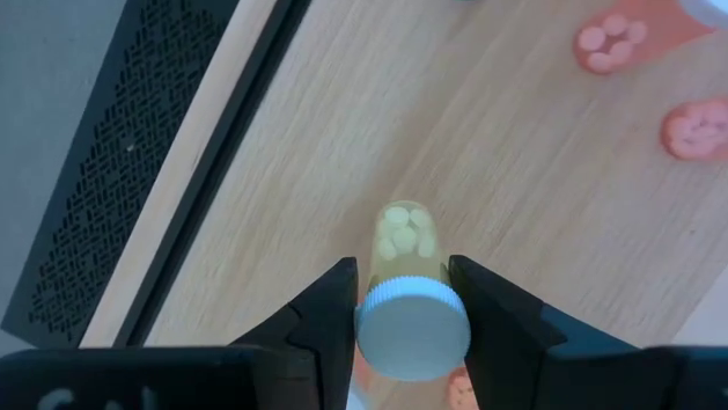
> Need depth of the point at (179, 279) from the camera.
Close to 162 millimetres.
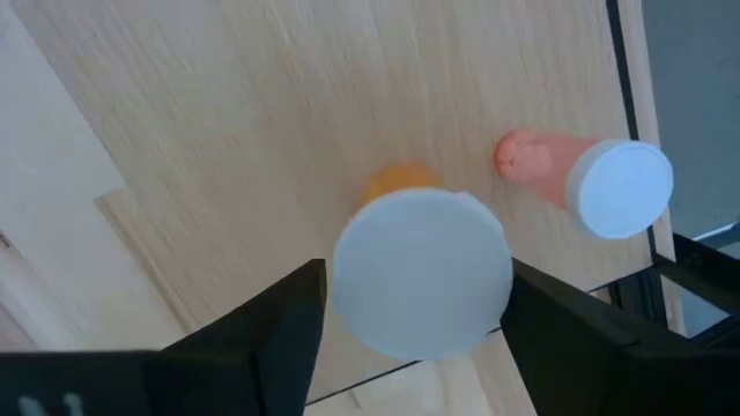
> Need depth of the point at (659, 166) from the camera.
Close to 97 millimetres.
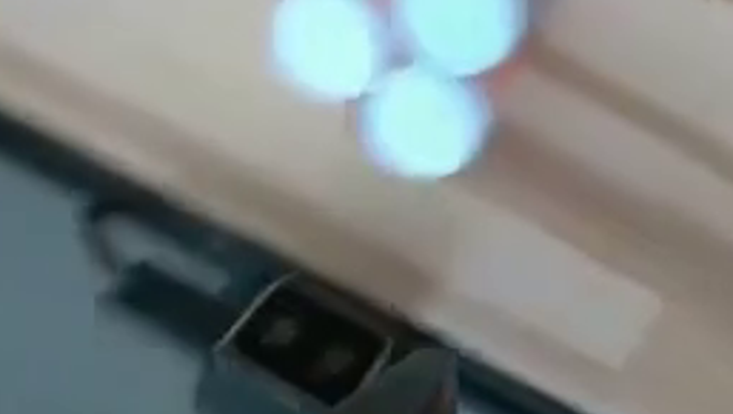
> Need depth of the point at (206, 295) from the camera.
Close to 319 millimetres.
